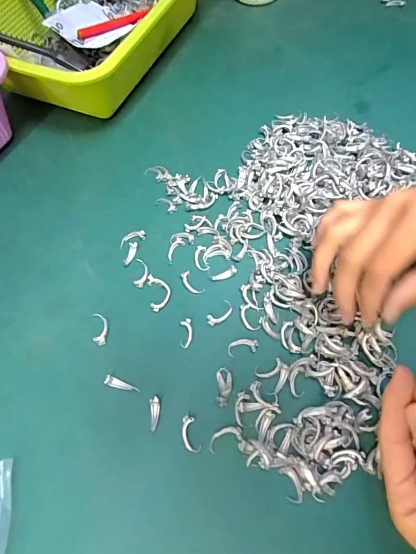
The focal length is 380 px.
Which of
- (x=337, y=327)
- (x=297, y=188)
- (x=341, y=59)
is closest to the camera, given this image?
(x=337, y=327)

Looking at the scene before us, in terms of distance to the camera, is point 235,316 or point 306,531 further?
point 235,316

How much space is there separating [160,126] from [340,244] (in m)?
0.239

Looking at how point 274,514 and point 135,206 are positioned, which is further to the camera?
point 135,206

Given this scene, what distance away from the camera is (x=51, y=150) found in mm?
384

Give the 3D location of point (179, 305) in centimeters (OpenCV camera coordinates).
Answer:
(-2.0, 1.9, 29.5)

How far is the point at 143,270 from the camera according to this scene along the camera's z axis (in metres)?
0.309

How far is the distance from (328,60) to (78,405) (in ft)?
1.426

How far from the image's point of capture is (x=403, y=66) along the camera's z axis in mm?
397

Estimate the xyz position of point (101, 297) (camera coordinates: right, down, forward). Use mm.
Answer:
(-83, 13, 307)

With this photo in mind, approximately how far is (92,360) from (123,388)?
0.032 metres

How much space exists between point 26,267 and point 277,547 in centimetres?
27.1

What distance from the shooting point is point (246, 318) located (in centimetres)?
28.7

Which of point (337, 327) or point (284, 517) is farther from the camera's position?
point (337, 327)

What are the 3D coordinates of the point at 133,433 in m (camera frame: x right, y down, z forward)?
(-0.047, 0.099, 0.261)

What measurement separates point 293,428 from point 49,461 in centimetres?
15.7

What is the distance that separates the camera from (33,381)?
0.287 meters

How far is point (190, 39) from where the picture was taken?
1.455ft

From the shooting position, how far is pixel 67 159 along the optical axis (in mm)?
377

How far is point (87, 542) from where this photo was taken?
0.246 metres

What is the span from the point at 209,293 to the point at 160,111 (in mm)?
220

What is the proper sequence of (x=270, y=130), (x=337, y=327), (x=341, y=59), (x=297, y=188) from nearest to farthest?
1. (x=337, y=327)
2. (x=297, y=188)
3. (x=270, y=130)
4. (x=341, y=59)

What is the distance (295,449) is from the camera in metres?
0.245
